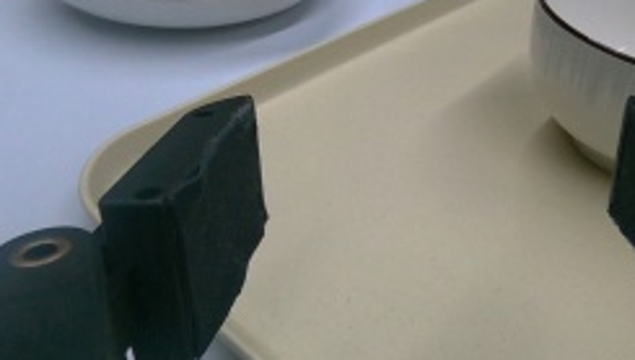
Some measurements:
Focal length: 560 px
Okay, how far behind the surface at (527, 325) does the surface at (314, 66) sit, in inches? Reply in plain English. Estimated 5 inches.
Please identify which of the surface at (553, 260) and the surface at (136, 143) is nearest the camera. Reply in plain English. The surface at (553, 260) is nearer.
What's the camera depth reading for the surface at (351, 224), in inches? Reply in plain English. Close to 8 inches.
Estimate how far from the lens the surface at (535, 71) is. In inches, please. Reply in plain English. Maybe 8 inches.
